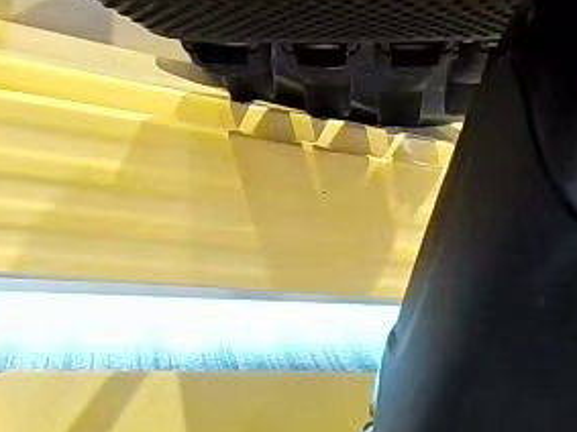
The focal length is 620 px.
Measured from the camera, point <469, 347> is 7.1 cm away.
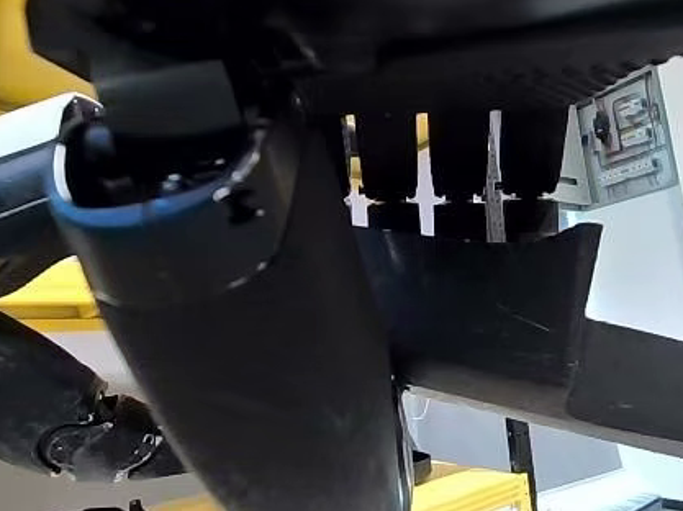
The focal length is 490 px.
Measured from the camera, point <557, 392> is 8.5 cm away.
